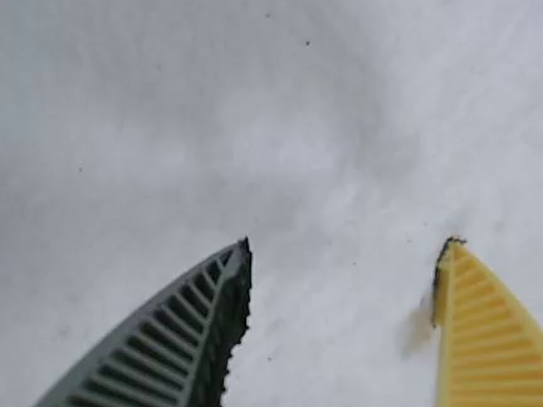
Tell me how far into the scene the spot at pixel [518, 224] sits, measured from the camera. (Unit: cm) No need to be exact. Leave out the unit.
16

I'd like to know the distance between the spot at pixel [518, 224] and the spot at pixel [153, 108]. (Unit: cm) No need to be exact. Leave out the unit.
10

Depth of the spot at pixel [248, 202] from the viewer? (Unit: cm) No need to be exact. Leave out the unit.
15

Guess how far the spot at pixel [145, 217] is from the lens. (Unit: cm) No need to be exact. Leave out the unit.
15

